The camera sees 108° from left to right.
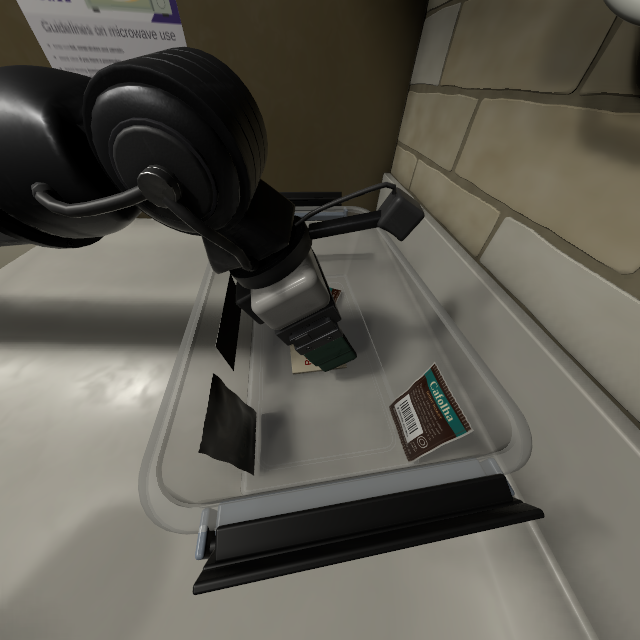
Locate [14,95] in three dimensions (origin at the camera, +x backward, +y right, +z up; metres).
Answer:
(-0.098, -0.128, 0.094)

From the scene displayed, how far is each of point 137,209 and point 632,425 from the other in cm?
31.4

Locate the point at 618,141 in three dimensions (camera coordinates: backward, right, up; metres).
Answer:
(-0.138, 0.178, 0.106)

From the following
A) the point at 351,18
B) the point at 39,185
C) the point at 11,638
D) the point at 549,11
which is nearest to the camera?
the point at 39,185

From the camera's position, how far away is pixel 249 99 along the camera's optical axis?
12.7cm

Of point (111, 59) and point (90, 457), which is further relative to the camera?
point (111, 59)

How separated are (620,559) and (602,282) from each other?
15.9cm

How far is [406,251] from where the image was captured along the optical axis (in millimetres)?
390

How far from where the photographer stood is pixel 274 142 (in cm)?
44.1

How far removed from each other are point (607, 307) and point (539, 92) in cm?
17.6

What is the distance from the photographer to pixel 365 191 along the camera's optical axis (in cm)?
15.2

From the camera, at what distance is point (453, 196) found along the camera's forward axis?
289 millimetres

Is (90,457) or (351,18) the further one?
(351,18)

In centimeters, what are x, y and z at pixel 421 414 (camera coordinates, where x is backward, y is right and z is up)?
(-19.2, 8.4, -7.8)

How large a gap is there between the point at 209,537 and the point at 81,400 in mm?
239

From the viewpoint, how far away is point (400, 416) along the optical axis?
0.217 metres

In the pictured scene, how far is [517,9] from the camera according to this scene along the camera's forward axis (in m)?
0.200

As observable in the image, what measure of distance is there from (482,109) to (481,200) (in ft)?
0.302

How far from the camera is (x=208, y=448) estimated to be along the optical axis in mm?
143

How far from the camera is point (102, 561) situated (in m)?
0.158

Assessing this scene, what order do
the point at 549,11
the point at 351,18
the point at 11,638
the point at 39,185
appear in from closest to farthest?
the point at 39,185
the point at 11,638
the point at 549,11
the point at 351,18

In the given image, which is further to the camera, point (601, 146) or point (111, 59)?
point (111, 59)

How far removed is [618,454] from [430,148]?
15.15 inches
